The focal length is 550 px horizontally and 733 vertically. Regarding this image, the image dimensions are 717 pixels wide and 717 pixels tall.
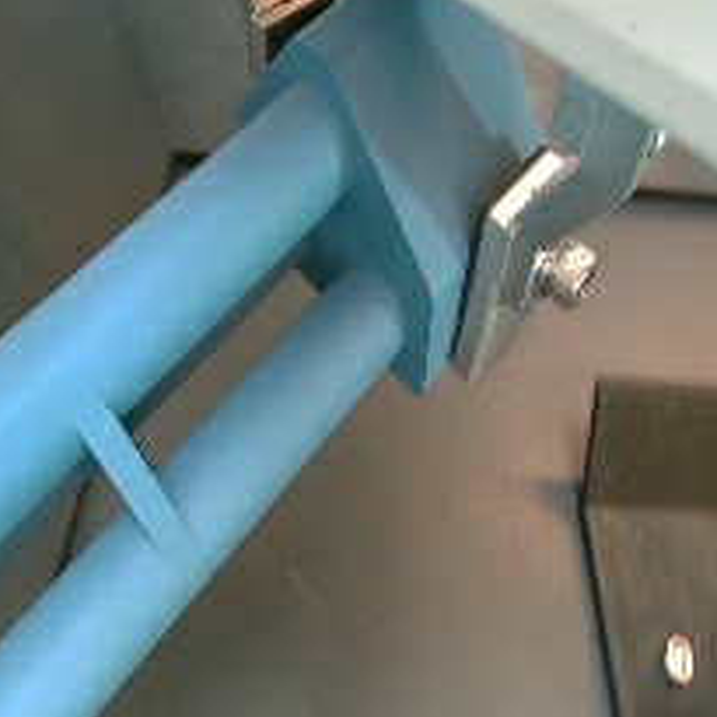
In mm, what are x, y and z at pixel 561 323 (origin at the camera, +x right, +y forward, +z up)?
(102, 277, 13)

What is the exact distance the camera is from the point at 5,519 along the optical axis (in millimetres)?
87

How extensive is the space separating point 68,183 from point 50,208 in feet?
0.048

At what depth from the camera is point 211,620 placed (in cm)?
20.3

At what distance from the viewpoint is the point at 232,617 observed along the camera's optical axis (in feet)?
0.669

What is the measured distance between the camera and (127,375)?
3.71 inches

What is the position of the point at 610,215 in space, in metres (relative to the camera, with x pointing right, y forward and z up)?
(0.144, 0.314, 0.061)

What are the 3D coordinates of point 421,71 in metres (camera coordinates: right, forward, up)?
(0.013, 0.117, 0.046)

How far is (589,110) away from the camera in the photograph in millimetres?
95

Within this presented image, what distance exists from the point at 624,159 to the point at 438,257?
3.8cm

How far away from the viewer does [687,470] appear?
8.78 inches

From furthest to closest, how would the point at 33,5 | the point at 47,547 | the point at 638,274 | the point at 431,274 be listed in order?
the point at 638,274
the point at 33,5
the point at 47,547
the point at 431,274

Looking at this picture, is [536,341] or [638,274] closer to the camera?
[536,341]

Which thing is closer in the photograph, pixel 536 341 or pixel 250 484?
pixel 250 484

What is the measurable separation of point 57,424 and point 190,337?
25mm

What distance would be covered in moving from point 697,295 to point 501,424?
13.1 cm

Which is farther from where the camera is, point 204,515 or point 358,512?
point 358,512

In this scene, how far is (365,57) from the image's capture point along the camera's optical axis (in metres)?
0.111

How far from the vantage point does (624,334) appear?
0.906 feet

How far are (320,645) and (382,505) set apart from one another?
0.049 metres

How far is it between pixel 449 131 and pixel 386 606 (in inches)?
5.55

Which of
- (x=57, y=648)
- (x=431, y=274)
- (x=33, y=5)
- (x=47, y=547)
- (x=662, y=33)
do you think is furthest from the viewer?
(x=33, y=5)

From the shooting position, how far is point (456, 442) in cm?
24.3
